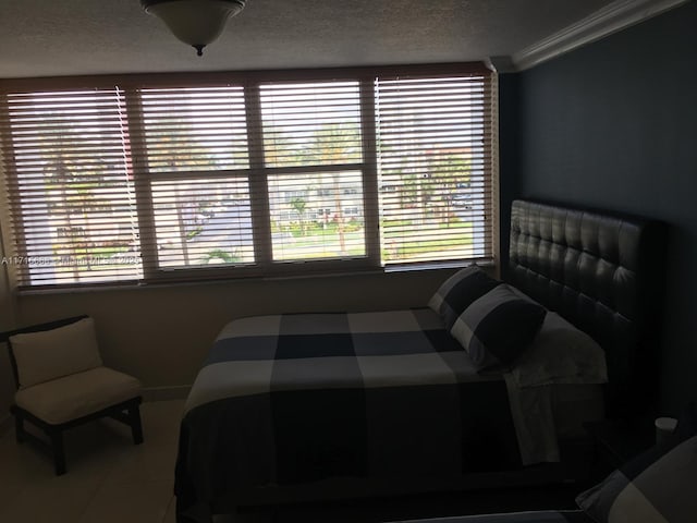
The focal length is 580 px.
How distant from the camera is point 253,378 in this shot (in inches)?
105

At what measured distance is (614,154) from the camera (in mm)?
2789

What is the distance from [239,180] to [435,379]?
2.11 metres

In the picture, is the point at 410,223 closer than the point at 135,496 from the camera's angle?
No

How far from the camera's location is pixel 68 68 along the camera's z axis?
138 inches

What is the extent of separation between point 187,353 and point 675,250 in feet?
10.1

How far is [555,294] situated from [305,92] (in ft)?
6.86

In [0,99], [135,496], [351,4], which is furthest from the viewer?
[0,99]

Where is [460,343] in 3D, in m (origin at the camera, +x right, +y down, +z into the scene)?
(0.59, 0.43, 3.06)

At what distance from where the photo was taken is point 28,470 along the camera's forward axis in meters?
3.23

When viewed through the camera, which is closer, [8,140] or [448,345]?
[448,345]

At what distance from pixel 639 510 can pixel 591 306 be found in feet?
4.46

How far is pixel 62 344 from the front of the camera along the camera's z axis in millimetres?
3588

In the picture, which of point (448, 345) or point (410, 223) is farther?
point (410, 223)

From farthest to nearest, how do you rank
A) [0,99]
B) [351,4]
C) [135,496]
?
[0,99] → [135,496] → [351,4]

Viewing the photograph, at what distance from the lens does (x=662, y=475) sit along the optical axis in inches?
63.3

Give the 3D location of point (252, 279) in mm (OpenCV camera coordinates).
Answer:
(-673, 125, 4047)

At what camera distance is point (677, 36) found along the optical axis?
2309mm

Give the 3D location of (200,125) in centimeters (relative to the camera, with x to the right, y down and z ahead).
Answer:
(-100, -92, 391)

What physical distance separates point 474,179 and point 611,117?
4.60ft

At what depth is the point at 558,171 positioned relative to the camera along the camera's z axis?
3410mm

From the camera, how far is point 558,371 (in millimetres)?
2598

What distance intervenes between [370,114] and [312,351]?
1.79m
